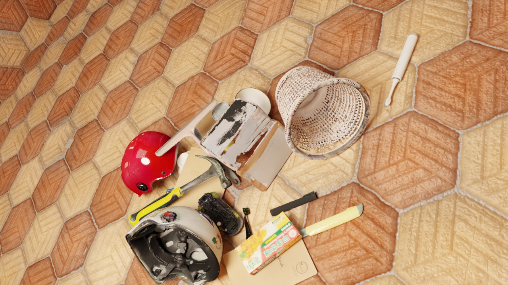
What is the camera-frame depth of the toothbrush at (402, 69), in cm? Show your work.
Edges: (414, 33), (385, 106)
Physical size parallel to the image plane: about 20.6 cm
Size in pixels = sqrt((414 - 385)^2 + (106 - 33)^2) = 79 px
Focal length: about 360 px
Depth = focal length * physical size / size in pixels = 360 * 20.6 / 79 = 93.9 cm
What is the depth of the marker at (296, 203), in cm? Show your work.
Edges: (271, 214), (316, 194)
Physical size parallel to the image plane: about 13.0 cm
Size in pixels = sqrt((316 - 271)^2 + (214 - 194)^2) = 49 px
Depth = focal length * physical size / size in pixels = 360 * 13.0 / 49 = 95.5 cm
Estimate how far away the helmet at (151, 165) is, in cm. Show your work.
Edges: (123, 181), (170, 137)
Physical size parallel to the image plane: about 21.2 cm
Size in pixels = sqrt((170 - 123)^2 + (181 - 137)^2) = 64 px
Depth = focal length * physical size / size in pixels = 360 * 21.2 / 64 = 119.2 cm
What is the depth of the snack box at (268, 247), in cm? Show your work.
Edges: (243, 264), (293, 225)
Physical size parallel to the image plane: about 15.8 cm
Size in pixels = sqrt((293 - 243)^2 + (264 - 225)^2) = 63 px
Depth = focal length * physical size / size in pixels = 360 * 15.8 / 63 = 90.3 cm
